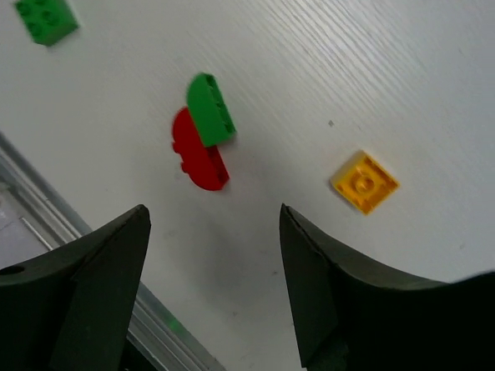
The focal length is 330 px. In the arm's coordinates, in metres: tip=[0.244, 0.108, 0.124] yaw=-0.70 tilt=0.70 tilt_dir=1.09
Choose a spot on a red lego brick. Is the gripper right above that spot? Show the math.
Red lego brick: at (203, 162)
Going straight down, the gripper lands at: (246, 167)
Offset right in the image: about -0.027 m
Offset up in the image: about 0.007 m
Image right, in the arm's axes = (cos(yaw), sin(yaw)) = (cos(-0.70), sin(-0.70)) = (0.765, -0.644)
Image up, in the arm's axes = (-sin(yaw), cos(yaw)) = (0.644, 0.765)
Move = offset right * image right + offset up * image up = -0.027 * (0.765, -0.644) + 0.007 * (0.644, 0.765) = (-0.016, 0.023) m
New position = tip + move = (0.244, 0.108) + (-0.016, 0.023) = (0.228, 0.131) m
Length of the move = sqrt((-0.016)^2 + 0.023^2) = 0.028 m
Lined up (within 0.02 m)? 0.028 >= 0.02, so no
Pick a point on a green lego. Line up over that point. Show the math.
Green lego: at (47, 16)
Going straight down, the gripper lands at: (246, 167)
Offset right in the image: about -0.149 m
Offset up in the image: about 0.111 m
Image right, in the arm's axes = (cos(yaw), sin(yaw)) = (cos(-0.70), sin(-0.70)) = (0.765, -0.644)
Image up, in the arm's axes = (-sin(yaw), cos(yaw)) = (0.644, 0.765)
Move = offset right * image right + offset up * image up = -0.149 * (0.765, -0.644) + 0.111 * (0.644, 0.765) = (-0.043, 0.181) m
New position = tip + move = (0.244, 0.108) + (-0.043, 0.181) = (0.201, 0.289) m
Length of the move = sqrt((-0.043)^2 + 0.181^2) = 0.186 m
Lined up to begin with (within 0.02 m)? 0.186 >= 0.02, so no
